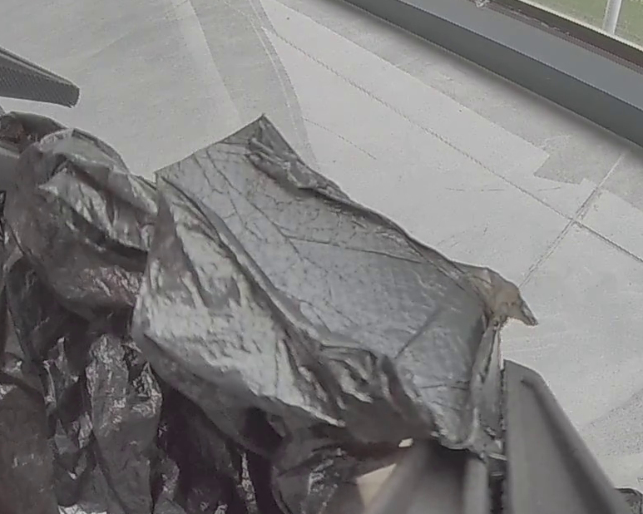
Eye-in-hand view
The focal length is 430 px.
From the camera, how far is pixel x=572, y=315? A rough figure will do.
Around 31 cm
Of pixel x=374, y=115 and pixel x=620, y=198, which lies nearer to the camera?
Pixel x=620, y=198
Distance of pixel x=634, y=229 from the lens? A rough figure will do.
Around 32 cm
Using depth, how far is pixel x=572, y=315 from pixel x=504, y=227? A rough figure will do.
Around 10 cm
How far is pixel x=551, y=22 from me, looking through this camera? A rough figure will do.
Around 40 cm
